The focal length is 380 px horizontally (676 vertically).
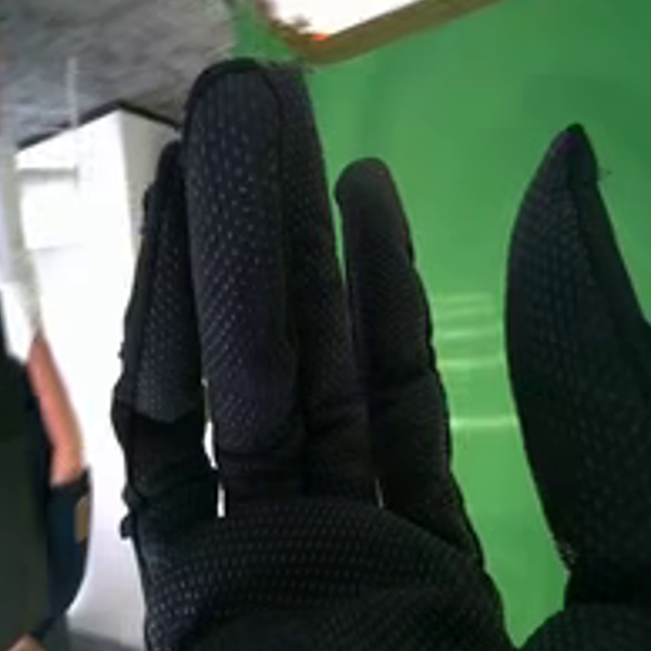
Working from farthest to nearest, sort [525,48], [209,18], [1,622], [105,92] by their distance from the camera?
[105,92] > [209,18] > [525,48] > [1,622]

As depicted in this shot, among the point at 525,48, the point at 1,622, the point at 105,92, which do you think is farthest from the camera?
the point at 105,92

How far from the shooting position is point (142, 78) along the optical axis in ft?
7.861

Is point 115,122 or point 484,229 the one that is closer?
point 484,229

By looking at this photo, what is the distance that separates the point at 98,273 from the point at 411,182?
98.93 inches

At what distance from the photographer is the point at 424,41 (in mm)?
1190

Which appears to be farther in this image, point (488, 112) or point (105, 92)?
point (105, 92)

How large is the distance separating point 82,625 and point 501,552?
3.306 meters

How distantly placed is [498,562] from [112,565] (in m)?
2.891

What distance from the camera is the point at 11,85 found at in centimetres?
212.4

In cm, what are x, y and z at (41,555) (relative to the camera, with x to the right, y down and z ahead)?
(-53.0, 24.2, 67.8)

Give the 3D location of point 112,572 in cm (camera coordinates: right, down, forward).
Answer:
(-169.8, 110.6, 291.9)

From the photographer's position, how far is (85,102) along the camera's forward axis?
2.486 m

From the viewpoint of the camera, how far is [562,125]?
3.495ft

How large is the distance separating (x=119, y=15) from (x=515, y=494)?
2084 millimetres

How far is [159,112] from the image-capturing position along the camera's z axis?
2.858m

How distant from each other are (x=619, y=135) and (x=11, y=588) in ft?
4.818

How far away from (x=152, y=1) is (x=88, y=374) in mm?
1812

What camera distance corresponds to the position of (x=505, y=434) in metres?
1.183

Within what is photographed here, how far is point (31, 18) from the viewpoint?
1.735m

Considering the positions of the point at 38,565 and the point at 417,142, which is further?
the point at 417,142

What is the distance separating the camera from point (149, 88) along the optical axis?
2518 millimetres

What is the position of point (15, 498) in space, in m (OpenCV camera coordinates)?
(-0.547, 0.171, 0.640)
